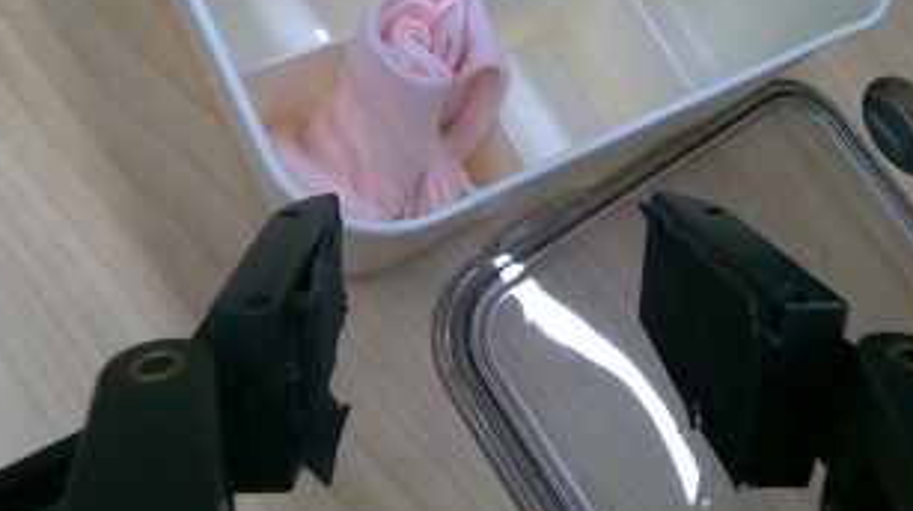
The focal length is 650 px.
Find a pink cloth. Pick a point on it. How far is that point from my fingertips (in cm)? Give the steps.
Where the fingertips would meet: at (490, 233), depth ≈ 11.2 cm
Pink cloth: at (382, 144), depth ≈ 17.3 cm
Ahead = object depth − fingertip depth = 17.3 − 11.2 = 6.1 cm
Right of the fingertips ≈ -2.4 cm
Down from the fingertips ≈ -2.0 cm
Straight-line distance = √(ahead² + right² + down²) = √(6.1² + (-2.4)² + (-2.0)²) = 6.9 cm
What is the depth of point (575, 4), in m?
0.23
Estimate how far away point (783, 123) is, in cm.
26.6
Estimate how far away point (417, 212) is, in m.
0.18
